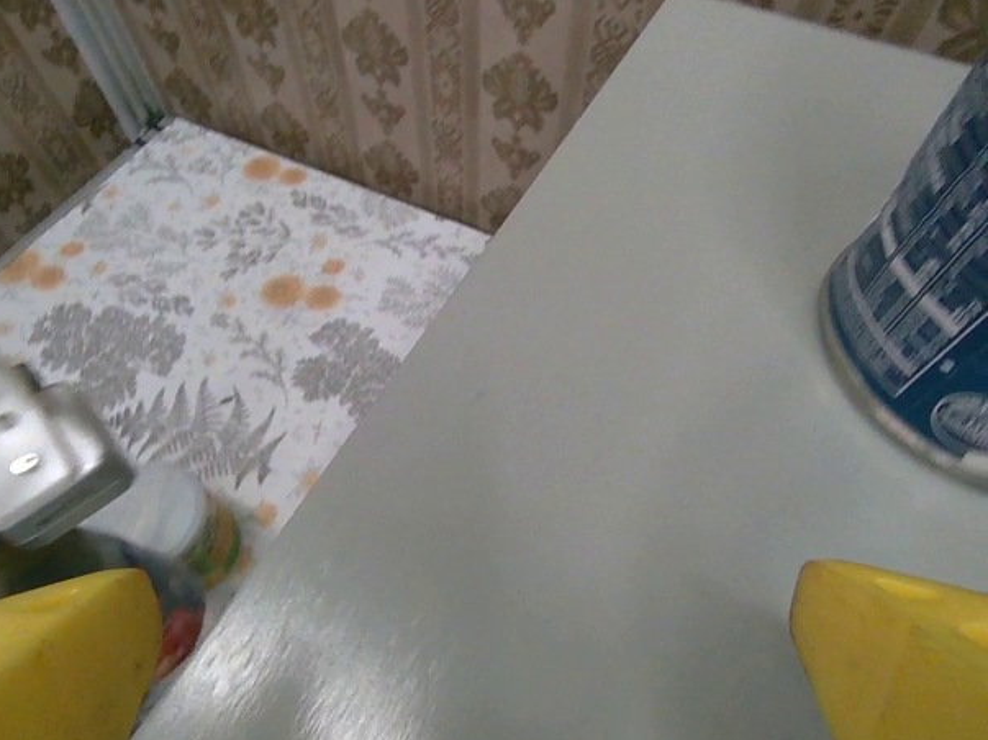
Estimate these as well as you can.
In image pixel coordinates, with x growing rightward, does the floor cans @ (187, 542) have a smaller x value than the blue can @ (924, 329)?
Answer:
Yes.
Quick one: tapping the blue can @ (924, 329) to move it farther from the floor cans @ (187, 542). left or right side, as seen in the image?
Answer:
Left.
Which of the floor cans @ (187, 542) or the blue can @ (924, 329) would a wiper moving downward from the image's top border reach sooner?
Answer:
The blue can.
